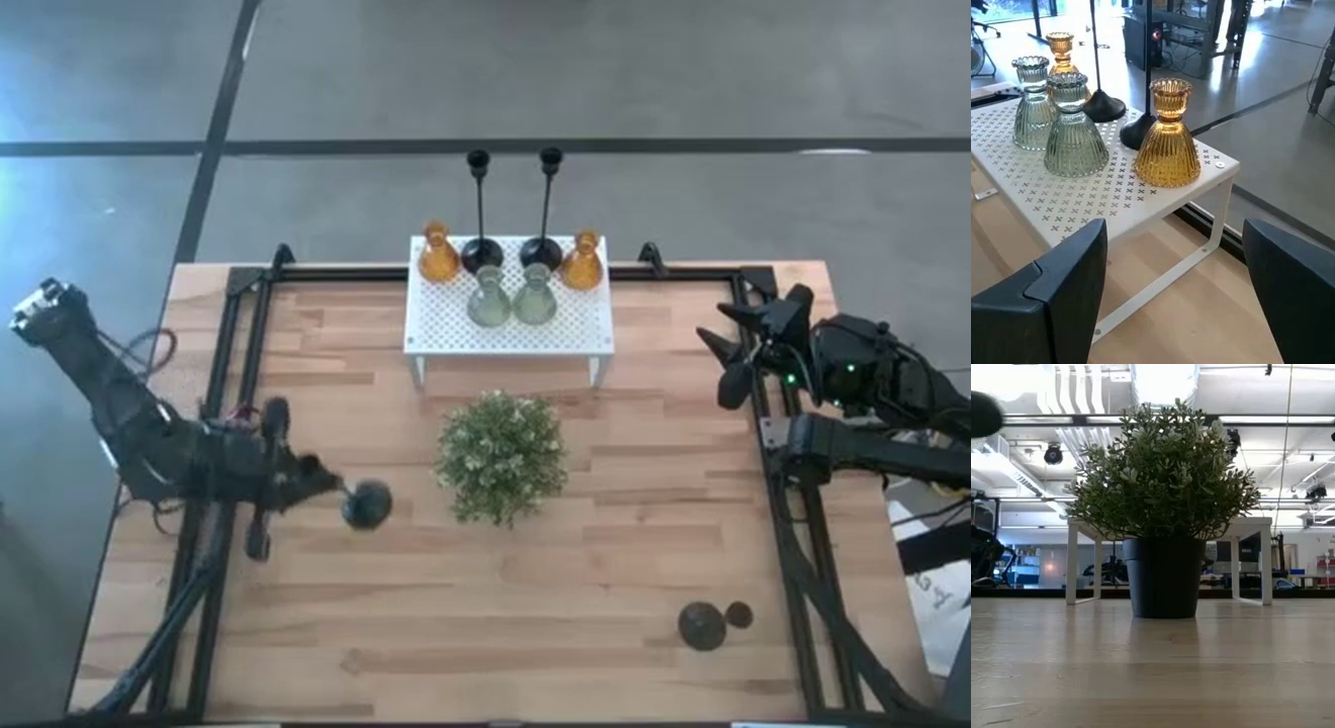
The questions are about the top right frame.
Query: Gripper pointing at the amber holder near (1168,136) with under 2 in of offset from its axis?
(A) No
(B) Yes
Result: (B) Yes
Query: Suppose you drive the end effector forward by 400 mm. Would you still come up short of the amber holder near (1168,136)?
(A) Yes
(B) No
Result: (B) No
